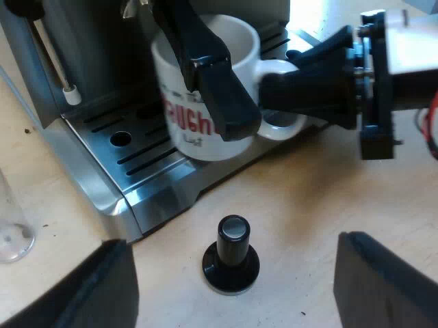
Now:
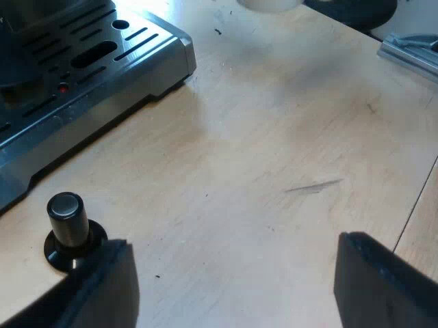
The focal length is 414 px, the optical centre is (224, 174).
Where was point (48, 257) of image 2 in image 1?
[204, 270]
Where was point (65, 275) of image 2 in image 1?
[216, 290]
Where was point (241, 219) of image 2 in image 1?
hidden
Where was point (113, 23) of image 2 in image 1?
[286, 53]
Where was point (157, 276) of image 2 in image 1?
[303, 313]
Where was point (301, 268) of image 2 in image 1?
out of view
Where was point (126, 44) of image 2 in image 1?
hidden
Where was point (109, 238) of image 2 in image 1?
[260, 265]
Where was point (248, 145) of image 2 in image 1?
[408, 191]
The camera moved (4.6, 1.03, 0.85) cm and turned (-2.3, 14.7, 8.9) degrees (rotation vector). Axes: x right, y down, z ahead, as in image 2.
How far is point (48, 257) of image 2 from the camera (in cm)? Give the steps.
In image 1: (204, 270)
Lens distortion: small
Corrected for the turn = (204, 270) rotated by (2.3, -14.7, -8.9) degrees = (110, 267)
Shift in x = 110 - 48 = 62 px
Pixels from centre = 110 - 224 = -114 px
Depth = (focal length * move right - pixels from centre * move ahead) / shift = (414 * 4.6 - (-114) * 0.85) / 62 = (1904.4 - (-96.9)) / 62 = 2001.3 / 62 = 32.3 cm
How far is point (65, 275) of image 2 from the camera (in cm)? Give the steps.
In image 1: (216, 290)
Lens distortion: small
Corrected for the turn = (216, 290) rotated by (2.3, -14.7, -8.9) degrees = (125, 284)
Shift in x = 125 - 65 = 60 px
Pixels from centre = 125 - 224 = -99 px
Depth = (focal length * move right - pixels from centre * move ahead) / shift = (414 * 4.6 - (-99) * 0.85) / 60 = (1904.4 - (-84.15)) / 60 = 1988.55 / 60 = 33.1 cm
